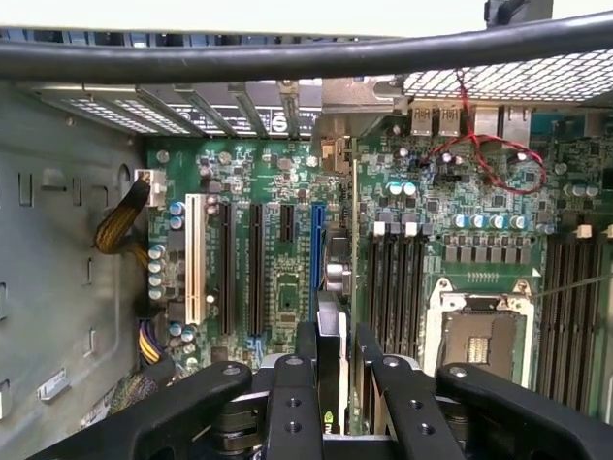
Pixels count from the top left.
Going straight from the CPU socket at 481,336 to the spot at pixel 505,222 covers 81 millimeters.
In this image, the depth of the CPU socket at 481,336 is roughly 266 millimeters.
Along the camera's viewing axis, the spot at pixel 393,164 is 259 millimeters out.
From where the picture was taken, the spot at pixel 505,222 is about 258 millimeters away.
The spot at pixel 594,104 lies at roughly 221 millimeters from the camera.
